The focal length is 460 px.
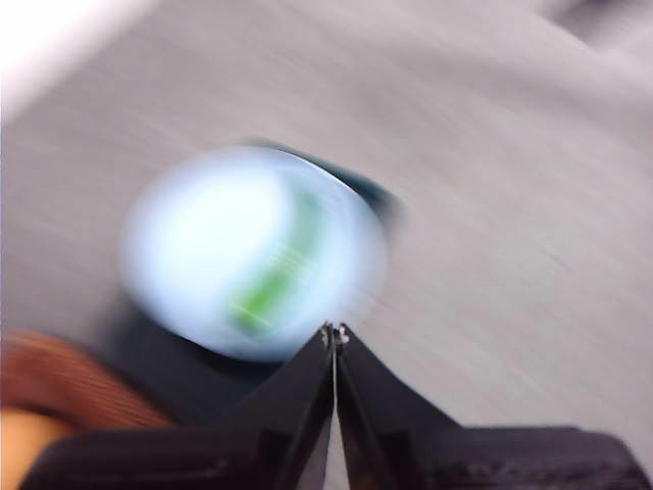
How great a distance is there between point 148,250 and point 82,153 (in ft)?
0.544

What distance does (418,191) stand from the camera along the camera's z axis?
45.6cm

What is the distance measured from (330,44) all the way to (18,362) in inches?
18.93

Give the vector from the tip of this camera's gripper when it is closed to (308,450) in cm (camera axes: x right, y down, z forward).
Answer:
(-0.5, 1.3, -4.2)

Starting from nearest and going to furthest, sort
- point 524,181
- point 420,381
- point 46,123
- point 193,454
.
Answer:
point 193,454 < point 420,381 < point 524,181 < point 46,123

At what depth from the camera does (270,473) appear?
60 millimetres

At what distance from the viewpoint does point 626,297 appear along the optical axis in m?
0.383

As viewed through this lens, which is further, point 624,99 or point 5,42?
point 5,42

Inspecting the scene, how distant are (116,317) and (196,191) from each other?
139 millimetres

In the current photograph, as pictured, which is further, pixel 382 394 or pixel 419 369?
pixel 419 369

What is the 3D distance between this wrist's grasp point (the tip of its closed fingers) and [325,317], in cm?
24.3

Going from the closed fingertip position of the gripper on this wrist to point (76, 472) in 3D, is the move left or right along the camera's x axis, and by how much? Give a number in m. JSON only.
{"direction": "left", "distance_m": 0.028}

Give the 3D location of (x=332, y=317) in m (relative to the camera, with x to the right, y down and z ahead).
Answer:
(-0.002, 0.059, 0.375)

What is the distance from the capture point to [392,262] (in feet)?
1.351

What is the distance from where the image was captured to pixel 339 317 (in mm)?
377

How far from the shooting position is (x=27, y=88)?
22.39 inches

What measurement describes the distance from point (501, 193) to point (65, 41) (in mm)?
586

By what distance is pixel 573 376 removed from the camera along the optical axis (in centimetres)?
34.9

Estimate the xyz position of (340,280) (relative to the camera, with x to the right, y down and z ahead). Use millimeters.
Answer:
(5, 29, 393)

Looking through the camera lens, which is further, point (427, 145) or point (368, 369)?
point (427, 145)

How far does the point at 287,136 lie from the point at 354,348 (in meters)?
0.426

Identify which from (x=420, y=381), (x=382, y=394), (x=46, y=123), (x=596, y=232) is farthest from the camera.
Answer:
(x=46, y=123)

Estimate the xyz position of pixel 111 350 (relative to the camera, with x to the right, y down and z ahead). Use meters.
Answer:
(-0.180, 0.085, 0.376)

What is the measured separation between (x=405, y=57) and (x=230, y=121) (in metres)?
0.229

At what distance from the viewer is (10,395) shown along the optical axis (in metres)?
0.317

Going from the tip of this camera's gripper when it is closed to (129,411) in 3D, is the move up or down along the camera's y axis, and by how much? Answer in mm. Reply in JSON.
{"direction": "down", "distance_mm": 79}

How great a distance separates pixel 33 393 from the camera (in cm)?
32.6
